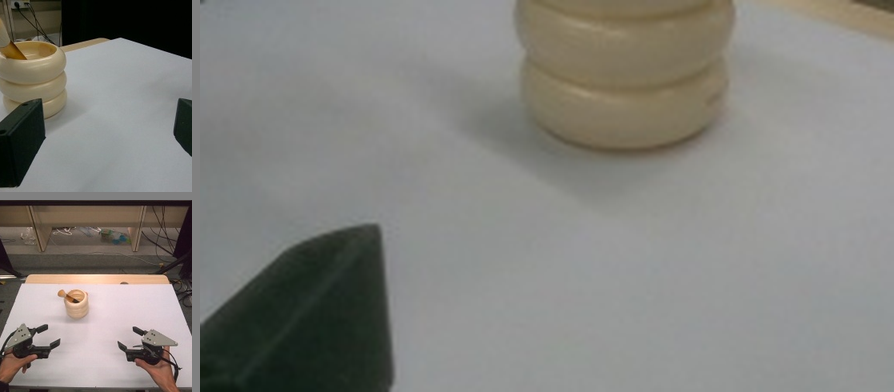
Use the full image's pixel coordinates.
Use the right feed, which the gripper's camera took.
<question>Say the depth of the cup located at column 624, row 15. (in inches)</question>
<answer>Approx. 12.1 inches.</answer>
<question>Say the depth of the spot at column 514, row 170. (in inches)</question>
<answer>Approx. 13.5 inches.</answer>
<question>Say the depth of the spot at column 249, row 259. (in inches)</question>
<answer>Approx. 11.8 inches.</answer>
